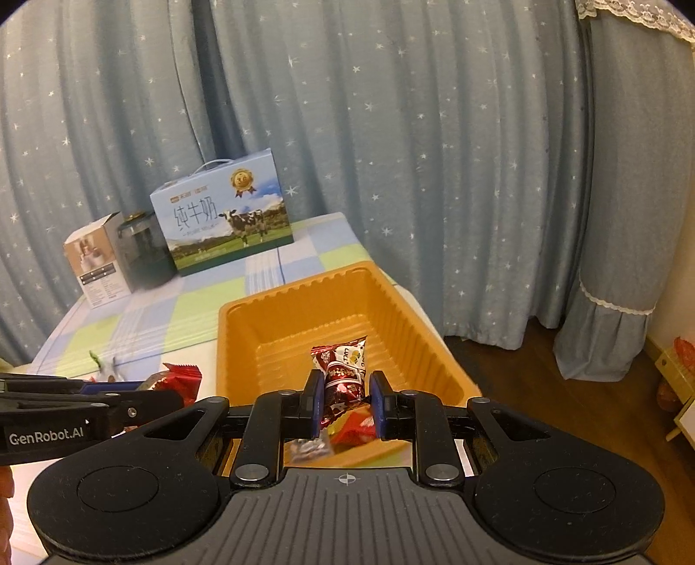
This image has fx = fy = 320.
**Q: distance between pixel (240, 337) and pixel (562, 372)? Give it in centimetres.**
~130.6 centimetres

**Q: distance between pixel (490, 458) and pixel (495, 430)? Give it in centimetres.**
~0.8 centimetres

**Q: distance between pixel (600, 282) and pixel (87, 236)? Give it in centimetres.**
~151.8 centimetres

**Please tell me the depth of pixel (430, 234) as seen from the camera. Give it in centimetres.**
~104.9 centimetres

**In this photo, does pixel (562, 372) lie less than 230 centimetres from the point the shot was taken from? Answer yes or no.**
Yes

